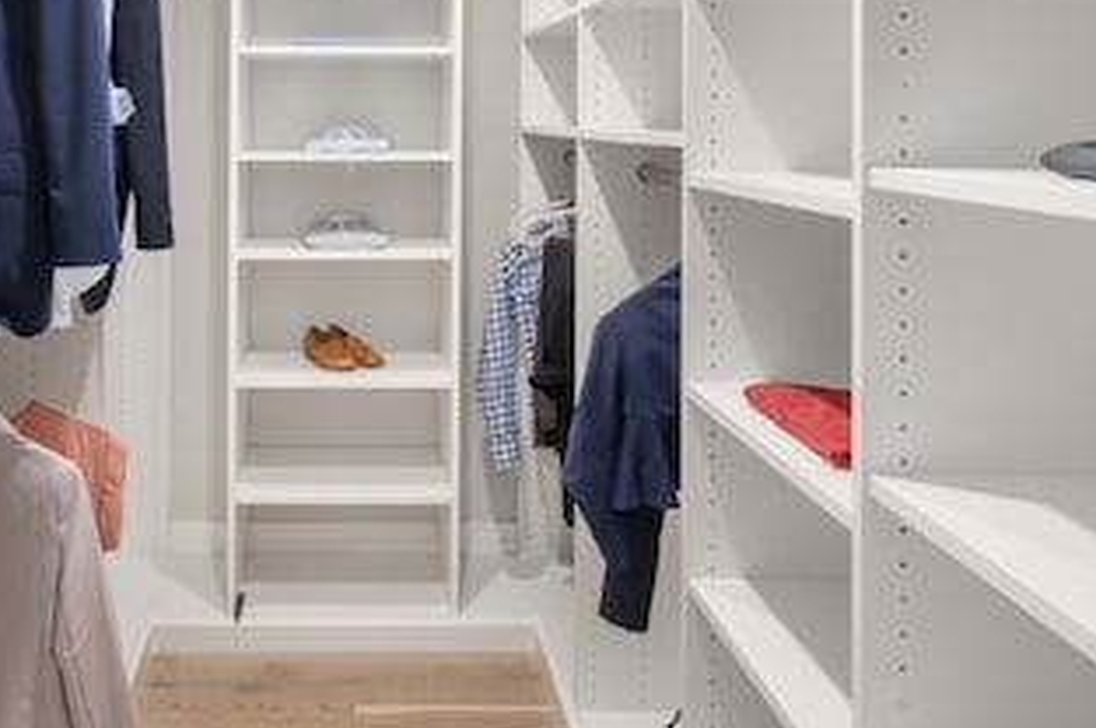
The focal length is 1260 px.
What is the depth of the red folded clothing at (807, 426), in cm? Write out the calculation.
Endpoints: (743, 395), (851, 395)
Physical size ≈ 13.8 cm
Size in pixels = 851 − 743 = 108 px
Distance = focal length × physical size / size in pixels = 1260 × 13.8 / 108 = 161.0 cm
